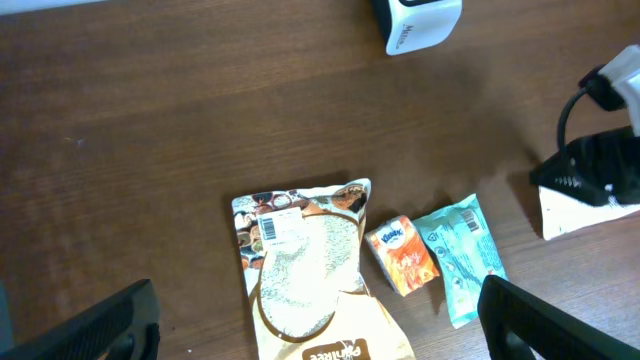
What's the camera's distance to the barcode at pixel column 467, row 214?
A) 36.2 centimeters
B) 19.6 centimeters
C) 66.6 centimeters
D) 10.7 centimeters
A) 36.2 centimeters
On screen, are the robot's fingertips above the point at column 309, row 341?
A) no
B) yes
B) yes
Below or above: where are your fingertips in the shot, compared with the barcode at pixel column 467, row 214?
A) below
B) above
A) below
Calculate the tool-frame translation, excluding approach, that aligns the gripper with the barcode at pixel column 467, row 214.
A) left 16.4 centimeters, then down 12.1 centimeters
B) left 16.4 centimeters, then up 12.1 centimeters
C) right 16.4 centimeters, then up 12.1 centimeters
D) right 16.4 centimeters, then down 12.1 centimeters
D) right 16.4 centimeters, then down 12.1 centimeters
